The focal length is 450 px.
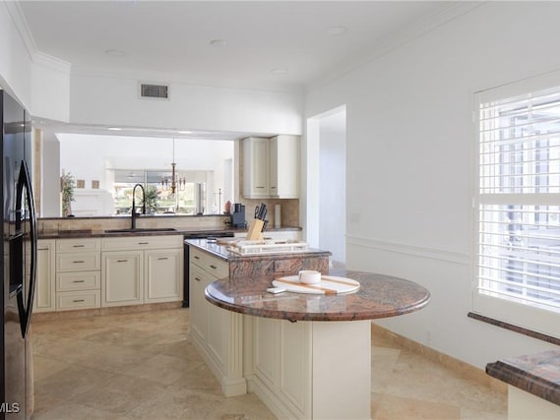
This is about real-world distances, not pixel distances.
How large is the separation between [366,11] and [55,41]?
2678 mm

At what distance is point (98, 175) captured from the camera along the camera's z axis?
1008 cm

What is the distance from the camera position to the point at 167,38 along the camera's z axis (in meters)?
3.86

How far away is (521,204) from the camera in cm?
277

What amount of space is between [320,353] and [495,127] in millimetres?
1891

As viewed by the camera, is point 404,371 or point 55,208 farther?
point 55,208

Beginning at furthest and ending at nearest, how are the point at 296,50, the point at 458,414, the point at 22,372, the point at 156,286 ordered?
the point at 156,286
the point at 296,50
the point at 458,414
the point at 22,372

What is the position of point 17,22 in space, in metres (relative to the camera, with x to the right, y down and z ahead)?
(-1.97, -1.41, 3.32)

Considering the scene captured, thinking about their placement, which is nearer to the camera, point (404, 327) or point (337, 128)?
point (404, 327)

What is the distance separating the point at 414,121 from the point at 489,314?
157cm

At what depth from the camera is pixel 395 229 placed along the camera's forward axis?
12.7 feet

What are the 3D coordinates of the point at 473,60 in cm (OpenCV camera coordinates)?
(131, -102, 309)

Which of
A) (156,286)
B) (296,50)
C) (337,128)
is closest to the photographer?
(296,50)

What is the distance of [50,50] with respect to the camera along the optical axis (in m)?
4.14

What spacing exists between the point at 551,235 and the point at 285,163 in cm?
341

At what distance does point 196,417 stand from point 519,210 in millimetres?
2295

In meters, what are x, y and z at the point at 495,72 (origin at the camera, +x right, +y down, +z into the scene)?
(1.38, -0.89, 2.93)

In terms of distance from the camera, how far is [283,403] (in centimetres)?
245

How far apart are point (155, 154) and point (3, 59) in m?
7.85

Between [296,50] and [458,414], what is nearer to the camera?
[458,414]

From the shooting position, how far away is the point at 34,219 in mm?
2318

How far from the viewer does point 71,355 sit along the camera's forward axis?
354cm

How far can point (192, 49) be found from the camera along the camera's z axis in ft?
13.6
